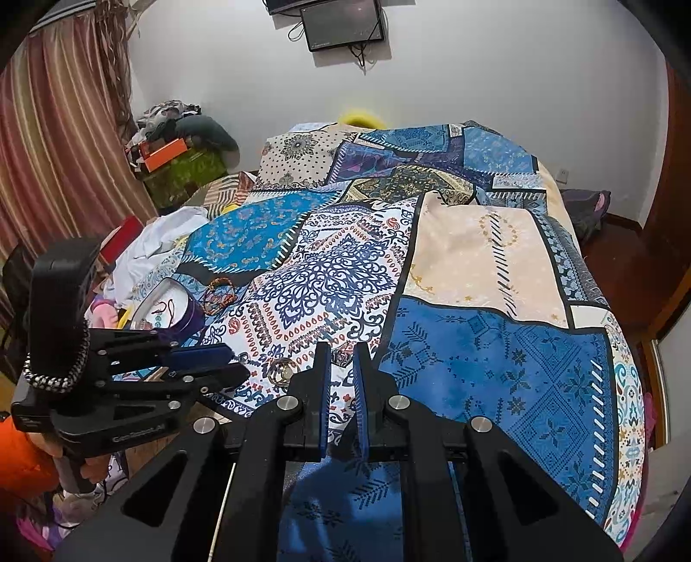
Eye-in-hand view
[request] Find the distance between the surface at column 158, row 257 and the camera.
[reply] 28.2 in
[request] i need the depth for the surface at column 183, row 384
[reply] 5.6 in
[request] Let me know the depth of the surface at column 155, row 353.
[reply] 6.6 in
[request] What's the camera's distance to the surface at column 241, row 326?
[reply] 8.9 in
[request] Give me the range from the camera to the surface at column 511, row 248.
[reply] 10.2 in
